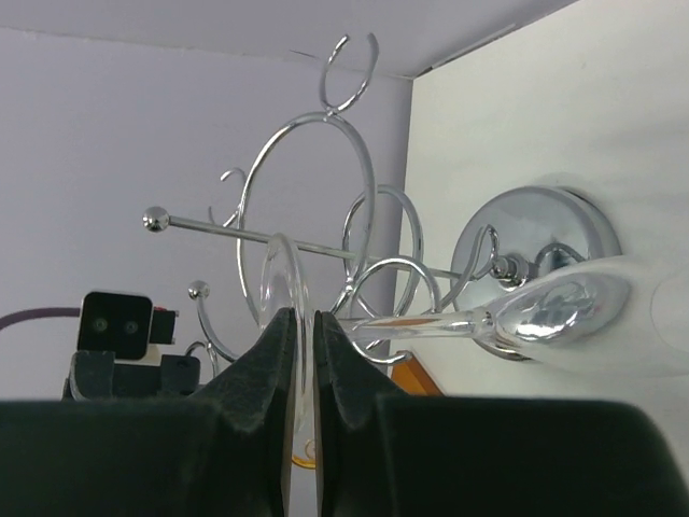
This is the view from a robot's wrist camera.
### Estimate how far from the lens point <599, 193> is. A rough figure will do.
~37 cm

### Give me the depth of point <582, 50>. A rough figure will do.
~38 cm

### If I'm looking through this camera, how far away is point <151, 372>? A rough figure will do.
~27 cm

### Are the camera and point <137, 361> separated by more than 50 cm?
no

